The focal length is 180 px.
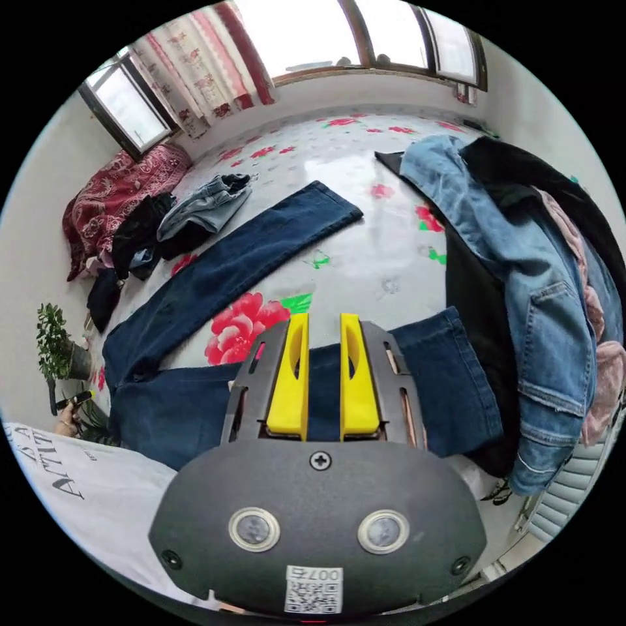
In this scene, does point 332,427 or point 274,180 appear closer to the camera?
point 332,427

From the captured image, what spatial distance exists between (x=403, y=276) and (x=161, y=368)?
744mm

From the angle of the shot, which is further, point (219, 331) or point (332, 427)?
point (219, 331)

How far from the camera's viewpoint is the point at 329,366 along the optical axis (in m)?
0.328

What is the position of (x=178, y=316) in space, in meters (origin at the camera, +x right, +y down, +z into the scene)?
(-0.437, -0.012, 0.494)

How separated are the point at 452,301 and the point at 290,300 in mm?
364

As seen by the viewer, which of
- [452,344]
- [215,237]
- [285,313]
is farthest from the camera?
[215,237]

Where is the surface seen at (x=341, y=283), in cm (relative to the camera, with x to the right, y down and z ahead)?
(5.9, -8.4, 41.0)

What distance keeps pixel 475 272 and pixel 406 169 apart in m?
0.444

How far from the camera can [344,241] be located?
1.478 ft

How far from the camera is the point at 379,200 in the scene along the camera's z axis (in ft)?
1.575

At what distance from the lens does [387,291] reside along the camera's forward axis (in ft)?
1.247

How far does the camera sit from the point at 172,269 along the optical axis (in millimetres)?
616

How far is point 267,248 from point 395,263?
34.5 cm

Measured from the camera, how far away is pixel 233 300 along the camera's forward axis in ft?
1.523

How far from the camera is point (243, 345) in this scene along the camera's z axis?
1.349 feet

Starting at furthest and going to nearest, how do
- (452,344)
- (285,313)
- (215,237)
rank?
(215,237)
(285,313)
(452,344)

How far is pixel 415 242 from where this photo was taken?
0.405 m

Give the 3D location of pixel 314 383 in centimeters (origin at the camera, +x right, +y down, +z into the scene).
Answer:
(-0.1, 11.7, 32.7)

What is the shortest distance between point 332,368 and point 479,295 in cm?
34.2

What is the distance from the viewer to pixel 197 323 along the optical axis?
1.528 feet

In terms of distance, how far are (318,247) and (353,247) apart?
9.2 centimetres
